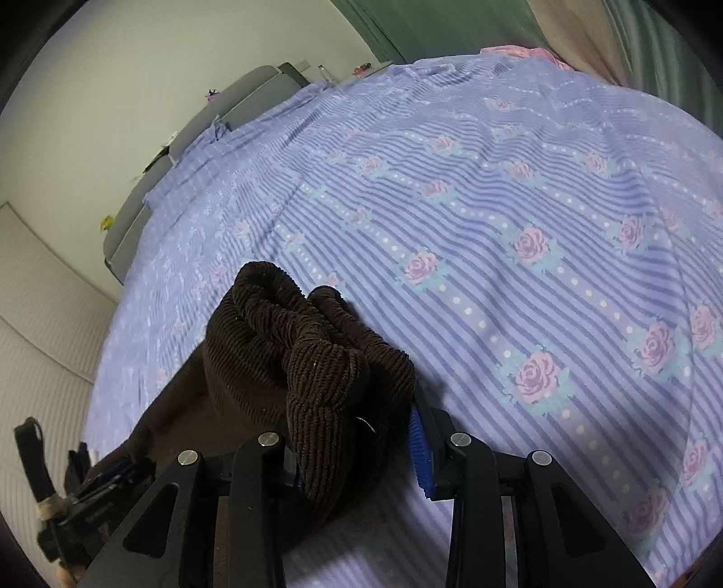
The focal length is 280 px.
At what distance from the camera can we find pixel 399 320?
15.1 centimetres

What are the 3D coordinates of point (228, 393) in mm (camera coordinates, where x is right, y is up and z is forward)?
(-67, -41, 122)

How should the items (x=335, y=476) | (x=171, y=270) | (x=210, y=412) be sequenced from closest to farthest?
(x=335, y=476) < (x=210, y=412) < (x=171, y=270)

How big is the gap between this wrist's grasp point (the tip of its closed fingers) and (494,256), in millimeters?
96

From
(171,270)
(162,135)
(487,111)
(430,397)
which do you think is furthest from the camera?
(162,135)

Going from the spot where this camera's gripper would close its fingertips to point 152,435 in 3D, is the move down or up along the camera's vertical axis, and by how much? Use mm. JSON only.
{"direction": "down", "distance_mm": 82}

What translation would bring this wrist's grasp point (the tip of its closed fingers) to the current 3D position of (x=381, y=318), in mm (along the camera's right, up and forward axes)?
(8, 32, 27)

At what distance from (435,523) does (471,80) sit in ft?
1.52

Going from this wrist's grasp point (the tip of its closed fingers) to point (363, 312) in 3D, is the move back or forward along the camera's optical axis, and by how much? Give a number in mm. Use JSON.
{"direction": "forward", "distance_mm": 36}

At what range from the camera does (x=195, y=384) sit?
0.589 ft

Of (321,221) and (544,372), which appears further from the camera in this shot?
(321,221)

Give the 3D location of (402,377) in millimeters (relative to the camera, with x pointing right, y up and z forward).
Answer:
(14, -25, 104)

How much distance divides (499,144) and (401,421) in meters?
0.22

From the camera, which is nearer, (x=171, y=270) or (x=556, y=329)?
(x=556, y=329)

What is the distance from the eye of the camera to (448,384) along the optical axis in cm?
12.1

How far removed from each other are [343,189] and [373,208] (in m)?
0.06

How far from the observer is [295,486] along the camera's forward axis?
66 mm

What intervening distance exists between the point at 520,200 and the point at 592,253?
5.9 cm

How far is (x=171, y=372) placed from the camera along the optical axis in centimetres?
26.6

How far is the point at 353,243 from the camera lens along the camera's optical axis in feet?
0.67

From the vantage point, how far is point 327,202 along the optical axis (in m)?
0.26

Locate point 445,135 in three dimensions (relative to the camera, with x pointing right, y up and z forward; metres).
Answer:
(0.077, 0.167, 0.222)

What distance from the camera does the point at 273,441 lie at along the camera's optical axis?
7.6cm

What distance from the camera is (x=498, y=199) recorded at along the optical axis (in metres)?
0.16

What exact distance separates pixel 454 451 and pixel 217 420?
15.9 cm

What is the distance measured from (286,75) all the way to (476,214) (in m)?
1.83

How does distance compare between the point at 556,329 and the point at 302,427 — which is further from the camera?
the point at 556,329
